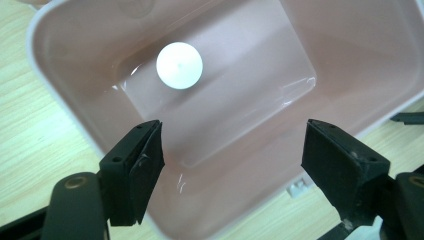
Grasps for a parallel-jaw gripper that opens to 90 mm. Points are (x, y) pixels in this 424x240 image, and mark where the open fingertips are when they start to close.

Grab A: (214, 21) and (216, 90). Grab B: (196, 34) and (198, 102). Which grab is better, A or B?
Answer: B

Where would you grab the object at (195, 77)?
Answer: [[148, 64], [209, 73]]

